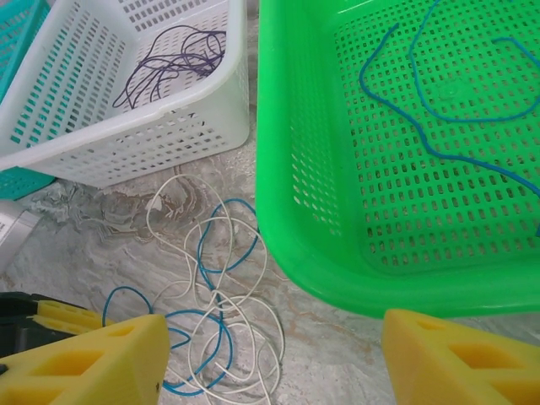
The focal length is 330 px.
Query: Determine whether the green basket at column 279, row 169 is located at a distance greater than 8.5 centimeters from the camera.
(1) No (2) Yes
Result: (2) Yes
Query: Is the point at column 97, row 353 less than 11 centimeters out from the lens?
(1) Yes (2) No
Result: (1) Yes
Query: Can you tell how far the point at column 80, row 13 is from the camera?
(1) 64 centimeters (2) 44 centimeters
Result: (2) 44 centimeters
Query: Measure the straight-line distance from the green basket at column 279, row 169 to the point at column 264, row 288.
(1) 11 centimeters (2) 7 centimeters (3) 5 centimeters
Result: (1) 11 centimeters
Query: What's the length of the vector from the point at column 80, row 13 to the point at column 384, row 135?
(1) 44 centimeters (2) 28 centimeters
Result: (1) 44 centimeters
